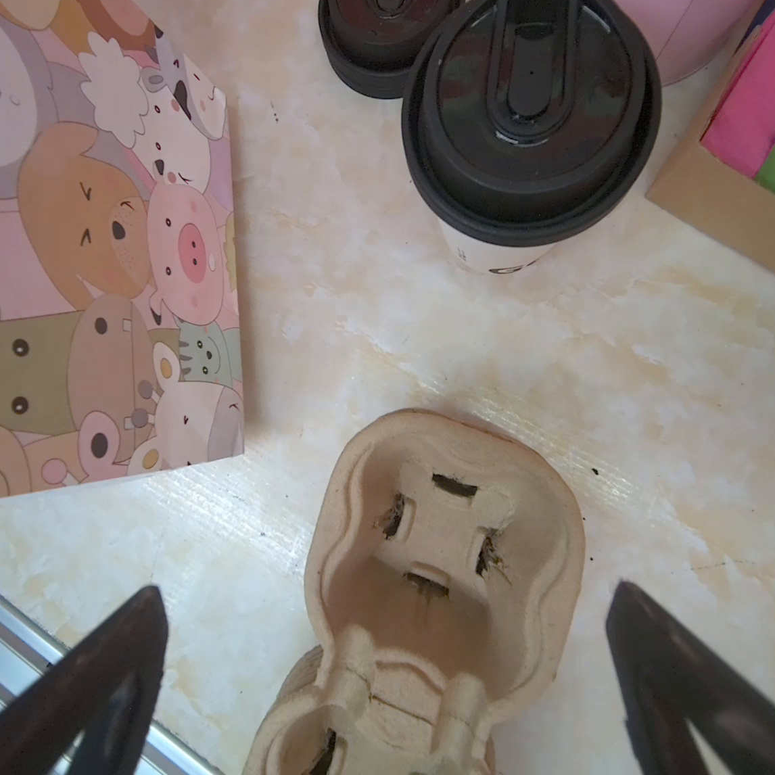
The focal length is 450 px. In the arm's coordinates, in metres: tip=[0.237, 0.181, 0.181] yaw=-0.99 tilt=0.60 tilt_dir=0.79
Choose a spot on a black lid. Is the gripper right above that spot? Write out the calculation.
Black lid: at (534, 91)
Spot straight below the gripper: (422, 497)
Gap right in the picture: about 0.042 m
Gap up in the picture: about 0.139 m
Picture right, in the arm's axes = (cos(yaw), sin(yaw)) = (cos(-0.99), sin(-0.99)) = (0.549, -0.836)
Picture up, in the arm's axes = (-sin(yaw), cos(yaw)) = (0.836, 0.549)
Move = gap right * picture right + gap up * picture up = 0.042 * (0.549, -0.836) + 0.139 * (0.836, 0.549) = (0.139, 0.041) m
Target = tip + move = (0.237, 0.181) + (0.139, 0.041) = (0.376, 0.222) m
Length of the move = sqrt(0.139^2 + 0.041^2) = 0.145 m
Lined up (within 0.02 m)? 0.145 >= 0.02, so no
